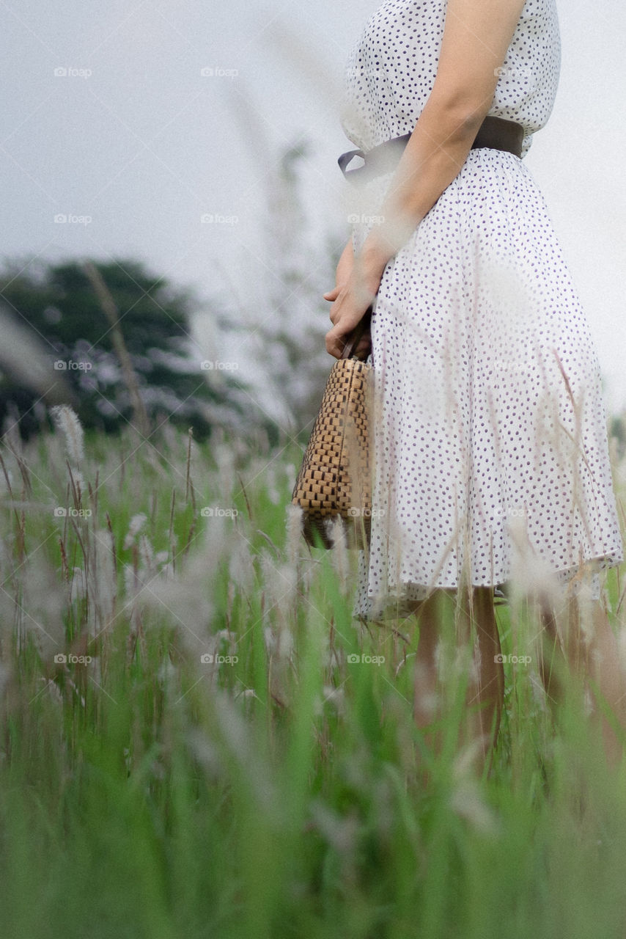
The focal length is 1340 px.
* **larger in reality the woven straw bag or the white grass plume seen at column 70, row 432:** woven straw bag
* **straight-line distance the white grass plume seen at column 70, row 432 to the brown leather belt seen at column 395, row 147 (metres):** 0.65
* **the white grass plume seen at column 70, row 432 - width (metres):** 0.03
